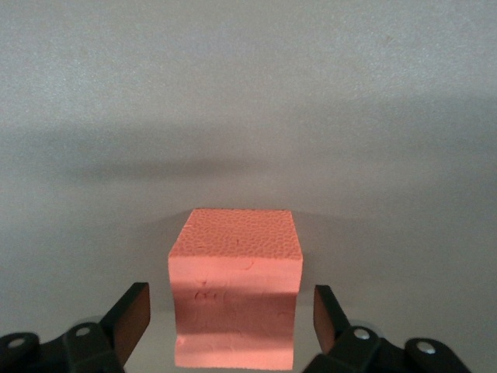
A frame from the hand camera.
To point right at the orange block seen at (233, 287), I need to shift 0.3 centimetres right and 2.1 centimetres up.
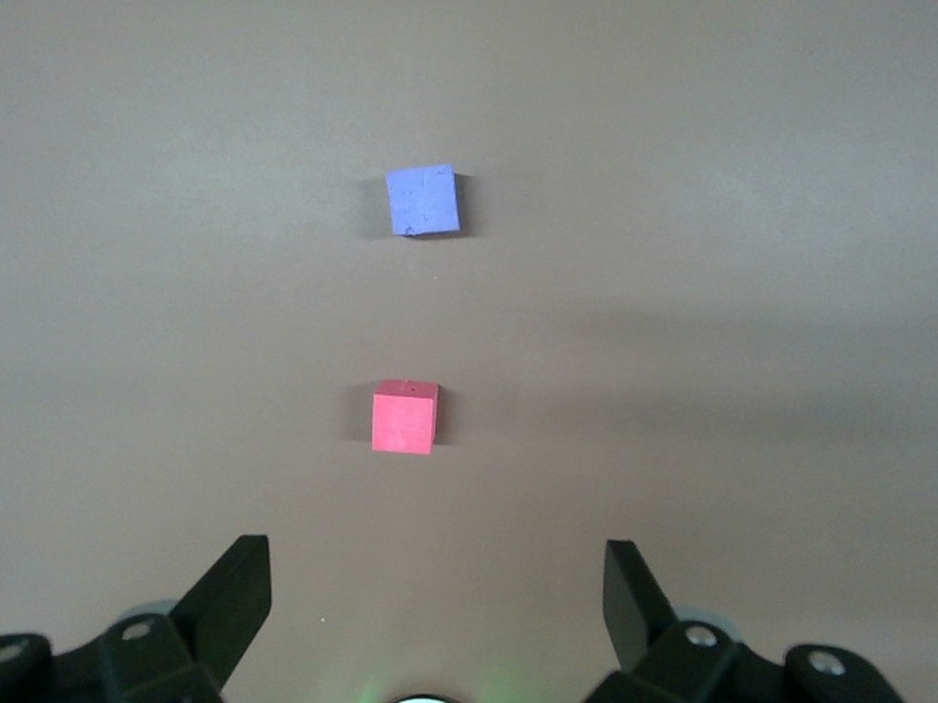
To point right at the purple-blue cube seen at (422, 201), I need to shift 3.7 centimetres left and 17.5 centimetres up.
